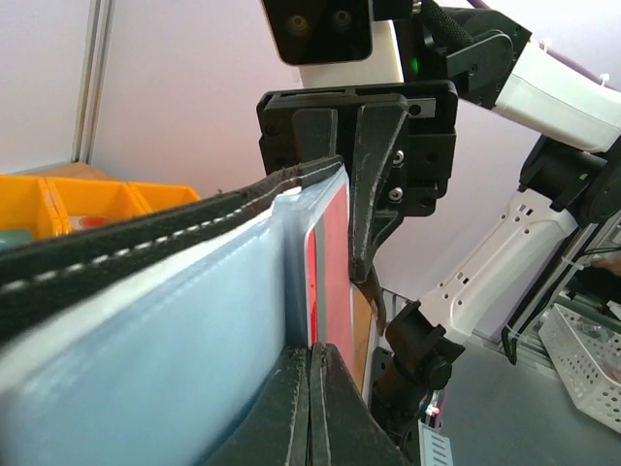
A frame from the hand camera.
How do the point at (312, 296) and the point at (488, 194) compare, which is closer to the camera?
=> the point at (312, 296)
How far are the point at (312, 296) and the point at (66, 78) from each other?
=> 865 mm
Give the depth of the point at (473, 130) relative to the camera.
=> 678 mm
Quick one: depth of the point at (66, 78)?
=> 743 mm
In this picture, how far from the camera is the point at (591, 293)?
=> 1248 mm
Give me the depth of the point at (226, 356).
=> 68 mm
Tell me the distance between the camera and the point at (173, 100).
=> 776 mm
